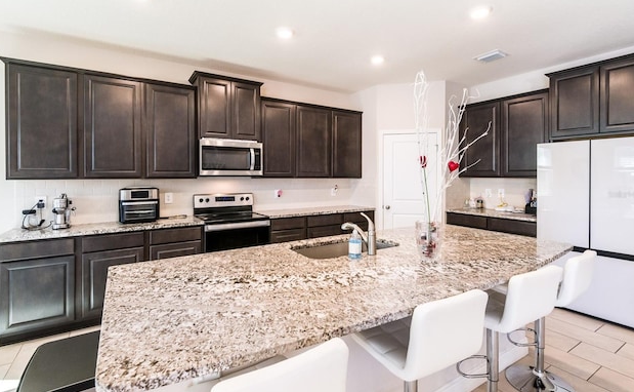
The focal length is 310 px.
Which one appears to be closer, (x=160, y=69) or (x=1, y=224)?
(x=1, y=224)

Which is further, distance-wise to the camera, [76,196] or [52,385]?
[76,196]

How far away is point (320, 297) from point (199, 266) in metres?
0.78

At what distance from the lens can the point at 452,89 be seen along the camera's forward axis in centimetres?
438

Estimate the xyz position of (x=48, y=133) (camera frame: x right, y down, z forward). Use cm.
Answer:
(-242, -56, 276)

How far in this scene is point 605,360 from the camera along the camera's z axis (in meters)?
2.42

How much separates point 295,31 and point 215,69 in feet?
4.80

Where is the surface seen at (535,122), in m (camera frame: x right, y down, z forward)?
(2.63, -0.88, 3.71)

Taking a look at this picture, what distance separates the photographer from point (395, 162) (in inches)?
175

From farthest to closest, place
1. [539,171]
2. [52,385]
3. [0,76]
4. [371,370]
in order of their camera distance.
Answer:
[539,171]
[0,76]
[371,370]
[52,385]

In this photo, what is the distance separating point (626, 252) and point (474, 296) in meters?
2.77

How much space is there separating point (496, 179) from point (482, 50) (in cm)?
191

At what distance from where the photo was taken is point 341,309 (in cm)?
112

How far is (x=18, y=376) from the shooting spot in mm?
2174

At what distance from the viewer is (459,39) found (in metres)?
2.99

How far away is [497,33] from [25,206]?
186 inches

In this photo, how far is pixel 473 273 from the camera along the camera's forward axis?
157 cm

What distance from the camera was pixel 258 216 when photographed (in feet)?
12.1

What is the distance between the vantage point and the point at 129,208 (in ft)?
10.2

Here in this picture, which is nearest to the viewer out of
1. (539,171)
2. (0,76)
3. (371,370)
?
(371,370)

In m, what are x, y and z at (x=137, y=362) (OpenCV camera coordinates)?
(-0.46, 0.43, 0.79)

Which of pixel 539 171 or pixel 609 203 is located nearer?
pixel 609 203

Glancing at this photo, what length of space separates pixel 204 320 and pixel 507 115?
170 inches
